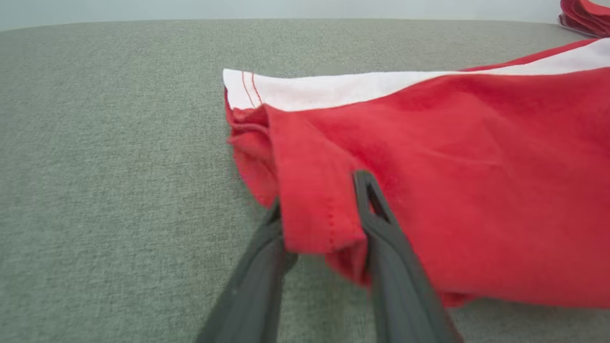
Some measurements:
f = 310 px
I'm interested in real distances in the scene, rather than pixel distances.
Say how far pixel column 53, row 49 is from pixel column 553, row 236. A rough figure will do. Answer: roughly 359mm
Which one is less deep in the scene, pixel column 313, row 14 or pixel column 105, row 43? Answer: pixel column 105, row 43
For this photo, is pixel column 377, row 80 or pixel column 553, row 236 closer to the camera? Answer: pixel column 553, row 236
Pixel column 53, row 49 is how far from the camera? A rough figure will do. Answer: roughly 245mm
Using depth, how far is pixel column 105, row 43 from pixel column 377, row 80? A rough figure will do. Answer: roughly 233mm
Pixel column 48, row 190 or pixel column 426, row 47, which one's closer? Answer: pixel column 48, row 190
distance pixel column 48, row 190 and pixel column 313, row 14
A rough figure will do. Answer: roughly 450mm
